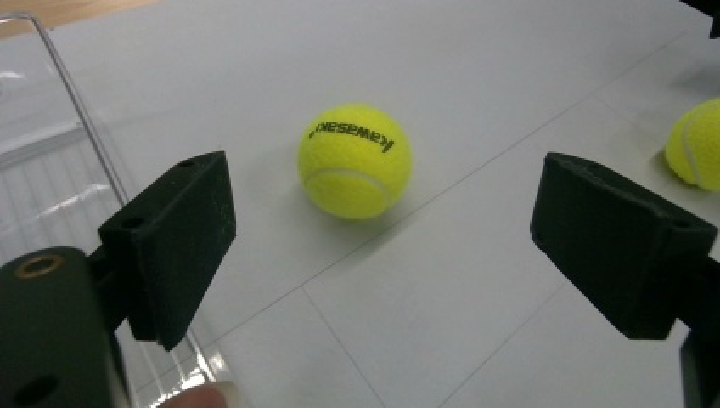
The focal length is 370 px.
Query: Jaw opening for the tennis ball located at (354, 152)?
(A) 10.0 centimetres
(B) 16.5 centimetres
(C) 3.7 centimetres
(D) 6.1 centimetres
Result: (D)
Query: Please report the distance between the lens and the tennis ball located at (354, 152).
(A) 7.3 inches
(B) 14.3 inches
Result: (A)
